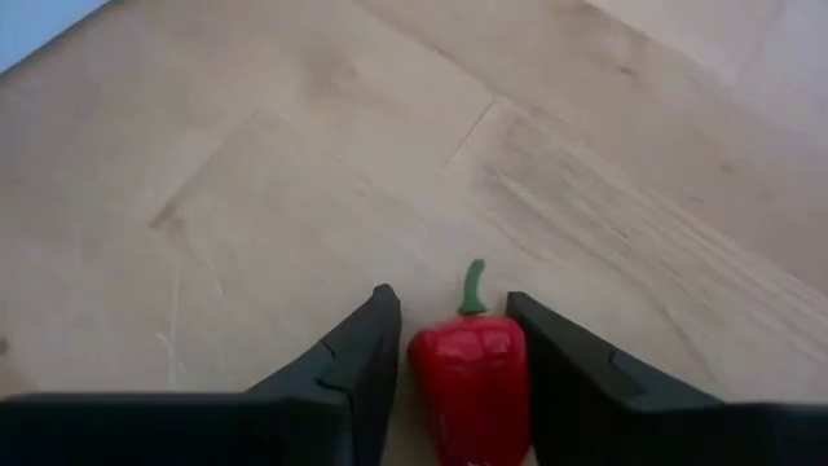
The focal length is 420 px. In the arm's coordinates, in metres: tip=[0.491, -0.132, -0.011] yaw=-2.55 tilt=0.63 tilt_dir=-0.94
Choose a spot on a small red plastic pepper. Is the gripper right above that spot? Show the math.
Small red plastic pepper: at (468, 383)
Going straight down, the gripper lands at: (455, 307)
Gap right in the picture ~ 0.000 m
Gap up in the picture ~ -0.017 m
Picture right, in the arm's axes = (cos(yaw), sin(yaw)) = (cos(-2.55), sin(-2.55)) = (-0.830, -0.558)
Picture up, in the arm's axes = (-sin(yaw), cos(yaw)) = (0.558, -0.830)
Move = gap right * picture right + gap up * picture up = 0.000 * (-0.830, -0.558) + (-0.017) * (0.558, -0.830) = (-0.009, 0.014) m
New position = tip + move = (0.491, -0.132) + (-0.009, 0.014) = (0.482, -0.118) m
Length of the move = sqrt((-0.009)**2 + 0.014**2) = 0.017 m
Lined up (within 0.02 m)? 0.017 < 0.02, so yes
